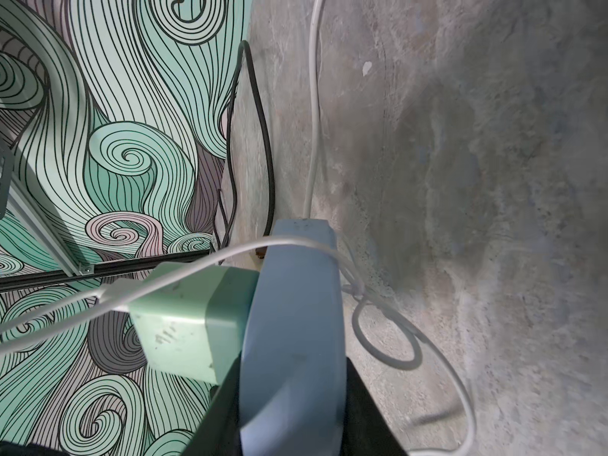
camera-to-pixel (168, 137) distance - 50.2 centimeters
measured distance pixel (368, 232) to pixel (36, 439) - 91.8 centimeters
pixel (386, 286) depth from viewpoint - 17.2 centimeters
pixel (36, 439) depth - 57.6 centimeters
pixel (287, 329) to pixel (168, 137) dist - 54.3 centimeters
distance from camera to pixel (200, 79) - 43.5 centimeters
